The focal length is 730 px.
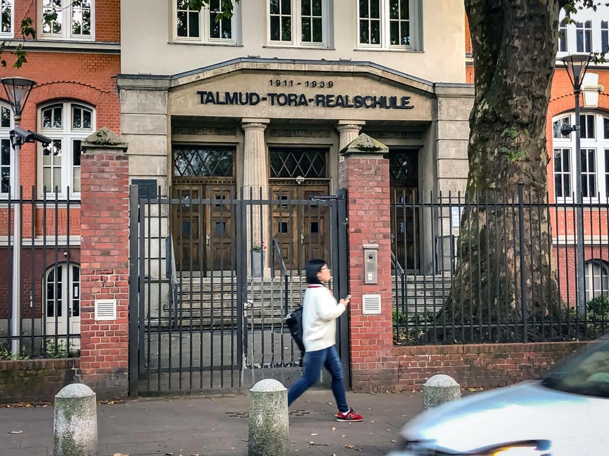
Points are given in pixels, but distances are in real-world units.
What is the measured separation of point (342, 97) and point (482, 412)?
1552 centimetres

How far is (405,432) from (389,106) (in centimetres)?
1561

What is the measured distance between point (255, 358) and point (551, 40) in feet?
23.0

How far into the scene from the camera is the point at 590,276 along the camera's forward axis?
2067 cm

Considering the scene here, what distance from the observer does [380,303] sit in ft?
32.4

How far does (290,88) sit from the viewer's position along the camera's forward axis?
19.1 meters

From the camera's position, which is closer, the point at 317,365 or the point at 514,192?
the point at 317,365

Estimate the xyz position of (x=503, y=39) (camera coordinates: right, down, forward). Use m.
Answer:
(3.19, -3.03, 11.70)

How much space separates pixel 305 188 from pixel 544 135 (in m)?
9.47

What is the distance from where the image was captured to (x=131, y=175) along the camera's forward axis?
60.0 ft

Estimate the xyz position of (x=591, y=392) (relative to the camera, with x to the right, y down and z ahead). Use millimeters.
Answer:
(1826, 1047, 4648)

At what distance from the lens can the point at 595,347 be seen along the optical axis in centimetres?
518

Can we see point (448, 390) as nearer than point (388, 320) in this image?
Yes

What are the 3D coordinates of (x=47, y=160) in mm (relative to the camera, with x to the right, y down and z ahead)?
(-6777, -1774, 19281)

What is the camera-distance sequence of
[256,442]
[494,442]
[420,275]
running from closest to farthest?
[494,442], [256,442], [420,275]

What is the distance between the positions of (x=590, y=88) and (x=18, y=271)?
45.6 ft

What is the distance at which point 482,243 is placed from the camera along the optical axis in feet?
36.8

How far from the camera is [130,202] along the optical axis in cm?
927

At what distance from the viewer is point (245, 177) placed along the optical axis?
1886 centimetres

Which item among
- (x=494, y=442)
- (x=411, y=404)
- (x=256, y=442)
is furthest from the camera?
(x=411, y=404)

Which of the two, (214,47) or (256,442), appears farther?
(214,47)

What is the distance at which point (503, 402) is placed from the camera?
4.70m

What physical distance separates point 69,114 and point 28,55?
5.90 feet
